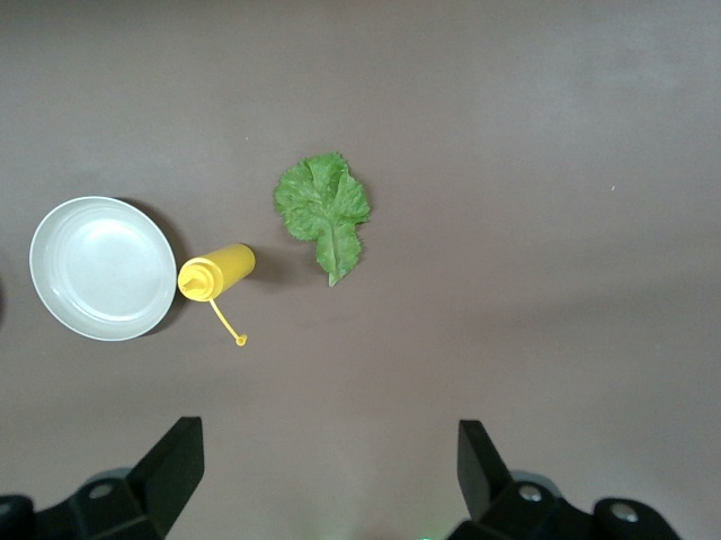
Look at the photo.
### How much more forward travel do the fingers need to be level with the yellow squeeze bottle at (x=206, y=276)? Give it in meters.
0.303 m

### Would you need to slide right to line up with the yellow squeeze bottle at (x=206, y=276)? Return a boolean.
false

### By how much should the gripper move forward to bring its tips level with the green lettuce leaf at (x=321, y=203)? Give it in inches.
16.6 in

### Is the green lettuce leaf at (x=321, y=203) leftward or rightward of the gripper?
left

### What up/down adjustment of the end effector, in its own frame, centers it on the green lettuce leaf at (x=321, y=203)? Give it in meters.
up by 0.101 m

